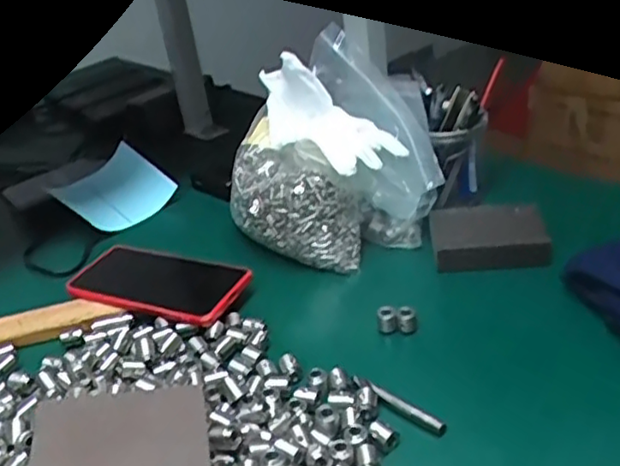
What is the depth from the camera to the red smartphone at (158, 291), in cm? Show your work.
Edges: (80, 271), (236, 299)
Physical size across the line of sight ≈ 14.7 cm
Size in the image = √((236 − 80)² + (299 − 271)²) = 158 px
Focal length ≈ 670 px
Distance = focal length × physical size / size in the image = 670 × 14.7 / 158 = 62.3 cm
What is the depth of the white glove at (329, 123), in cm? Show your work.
Edges: (261, 70), (381, 168)
Physical size across the line of sight ≈ 14.8 cm
Size in the image = √((381 − 261)² + (168 − 70)²) = 155 px
Distance = focal length × physical size / size in the image = 670 × 14.8 / 155 = 64.0 cm
